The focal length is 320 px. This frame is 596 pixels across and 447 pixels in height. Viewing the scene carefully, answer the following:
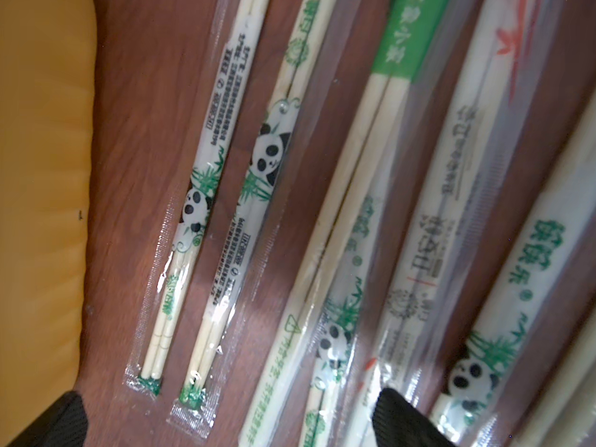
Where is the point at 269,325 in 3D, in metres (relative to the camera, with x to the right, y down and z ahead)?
(-0.012, 0.039, 0.129)

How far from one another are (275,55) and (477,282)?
0.315 ft

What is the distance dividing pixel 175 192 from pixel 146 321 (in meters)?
0.061

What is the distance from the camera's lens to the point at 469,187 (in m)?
0.107

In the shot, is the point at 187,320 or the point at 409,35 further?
the point at 187,320

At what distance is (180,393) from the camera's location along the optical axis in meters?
0.143

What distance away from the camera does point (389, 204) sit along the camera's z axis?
113 millimetres

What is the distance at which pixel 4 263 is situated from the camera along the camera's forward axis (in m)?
0.091

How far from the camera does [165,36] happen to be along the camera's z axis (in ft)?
0.378

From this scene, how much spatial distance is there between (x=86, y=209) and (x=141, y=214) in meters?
0.027

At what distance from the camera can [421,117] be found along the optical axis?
0.350 ft

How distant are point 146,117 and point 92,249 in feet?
0.226

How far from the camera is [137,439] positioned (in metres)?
0.154

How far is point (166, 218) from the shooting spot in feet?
0.429

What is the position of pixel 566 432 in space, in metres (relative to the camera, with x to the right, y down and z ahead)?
(0.082, 0.061, 0.117)

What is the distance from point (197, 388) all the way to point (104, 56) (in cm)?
14.3

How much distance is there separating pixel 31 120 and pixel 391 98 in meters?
0.117

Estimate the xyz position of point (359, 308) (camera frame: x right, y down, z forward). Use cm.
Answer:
(2.1, 2.9, 12.0)

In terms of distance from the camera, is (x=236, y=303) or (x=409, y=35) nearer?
(x=409, y=35)

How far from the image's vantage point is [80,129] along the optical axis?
118mm

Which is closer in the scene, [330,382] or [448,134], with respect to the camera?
[448,134]
